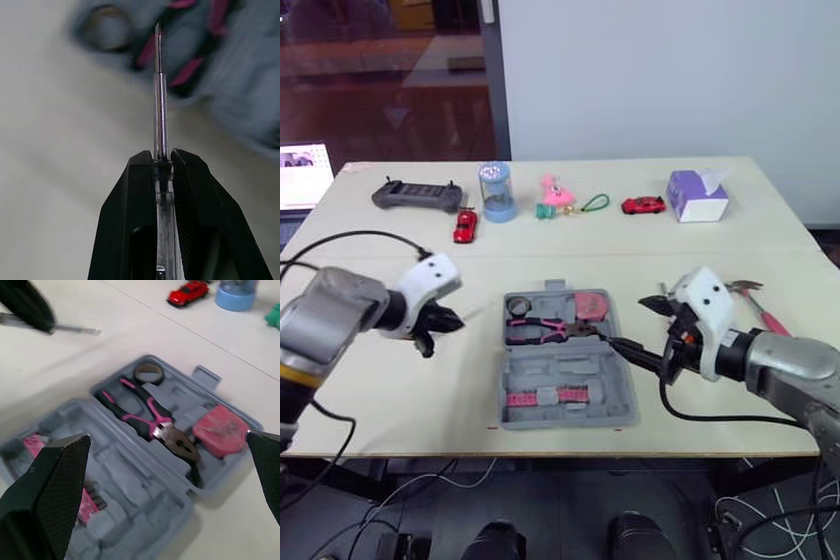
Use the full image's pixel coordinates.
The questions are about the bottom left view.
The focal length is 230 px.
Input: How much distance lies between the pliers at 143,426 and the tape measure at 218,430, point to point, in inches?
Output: Roughly 3.4 inches.
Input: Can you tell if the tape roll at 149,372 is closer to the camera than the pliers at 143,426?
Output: No.
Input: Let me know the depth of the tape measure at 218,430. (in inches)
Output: Roughly 10.2 inches.
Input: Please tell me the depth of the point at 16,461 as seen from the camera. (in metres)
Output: Roughly 0.267 metres.
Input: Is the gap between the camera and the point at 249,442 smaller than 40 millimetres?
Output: No.
